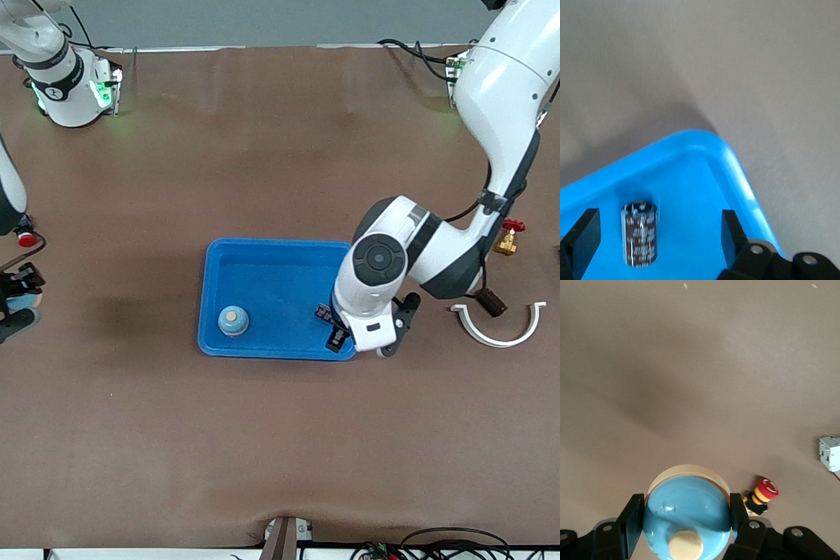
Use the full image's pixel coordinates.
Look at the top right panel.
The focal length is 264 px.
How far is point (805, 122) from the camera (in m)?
0.219
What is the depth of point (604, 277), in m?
0.248
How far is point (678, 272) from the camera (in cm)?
24.5
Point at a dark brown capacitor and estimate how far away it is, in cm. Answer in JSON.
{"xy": [639, 232], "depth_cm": 20.7}
